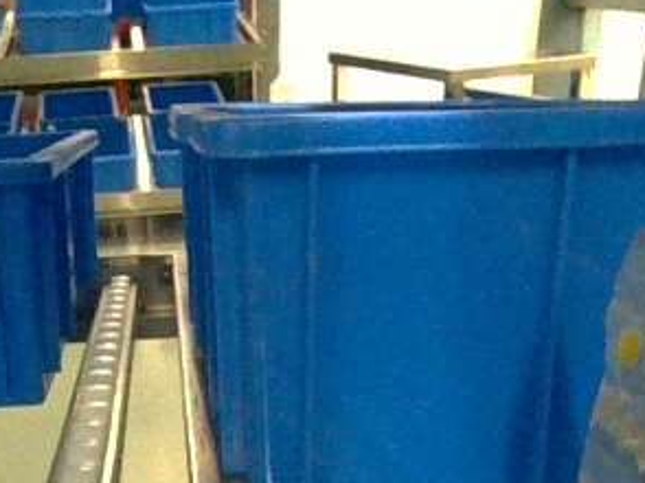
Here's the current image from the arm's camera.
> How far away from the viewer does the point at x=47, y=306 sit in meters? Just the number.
0.601
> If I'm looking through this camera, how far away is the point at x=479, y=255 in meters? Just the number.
0.366
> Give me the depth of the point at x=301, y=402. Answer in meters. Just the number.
0.364
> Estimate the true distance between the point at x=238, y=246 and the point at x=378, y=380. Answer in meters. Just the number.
0.081
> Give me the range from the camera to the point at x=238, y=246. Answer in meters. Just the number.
0.353
